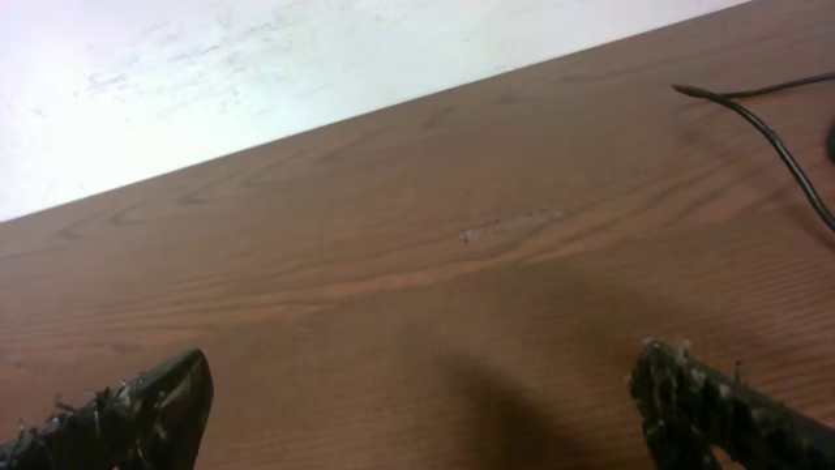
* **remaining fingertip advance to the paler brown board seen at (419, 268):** 8.3 inches
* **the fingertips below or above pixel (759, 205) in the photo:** below
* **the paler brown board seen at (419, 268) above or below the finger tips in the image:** above
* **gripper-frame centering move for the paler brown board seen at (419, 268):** right: 0.1 inches and down: 3.4 inches
